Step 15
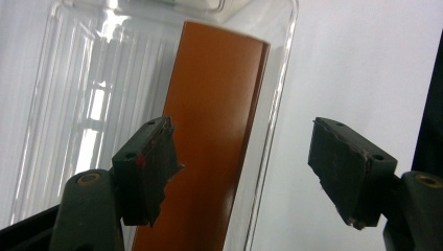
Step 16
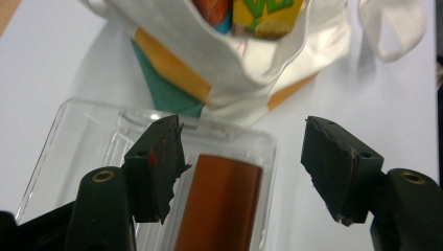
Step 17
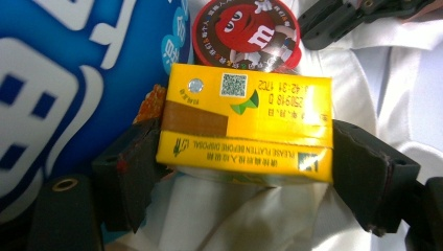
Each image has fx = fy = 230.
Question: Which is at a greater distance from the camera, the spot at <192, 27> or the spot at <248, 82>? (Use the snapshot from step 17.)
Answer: spot at <192, 27>

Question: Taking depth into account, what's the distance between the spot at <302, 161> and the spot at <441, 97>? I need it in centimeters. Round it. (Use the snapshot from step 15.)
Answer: 14

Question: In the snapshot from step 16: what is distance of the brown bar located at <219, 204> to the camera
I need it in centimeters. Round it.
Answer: 16

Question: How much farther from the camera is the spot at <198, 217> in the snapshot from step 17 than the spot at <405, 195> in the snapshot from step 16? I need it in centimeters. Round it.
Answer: 11

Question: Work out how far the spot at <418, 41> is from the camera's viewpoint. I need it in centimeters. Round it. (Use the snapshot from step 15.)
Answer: 20

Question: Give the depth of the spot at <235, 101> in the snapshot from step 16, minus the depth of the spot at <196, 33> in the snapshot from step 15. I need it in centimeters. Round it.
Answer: 8

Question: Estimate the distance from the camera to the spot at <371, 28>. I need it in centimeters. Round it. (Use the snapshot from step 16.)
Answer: 25

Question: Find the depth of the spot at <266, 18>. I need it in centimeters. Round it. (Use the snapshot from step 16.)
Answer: 23

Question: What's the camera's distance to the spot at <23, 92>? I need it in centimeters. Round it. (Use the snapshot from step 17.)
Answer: 5

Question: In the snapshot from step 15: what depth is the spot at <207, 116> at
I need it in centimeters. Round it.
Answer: 12

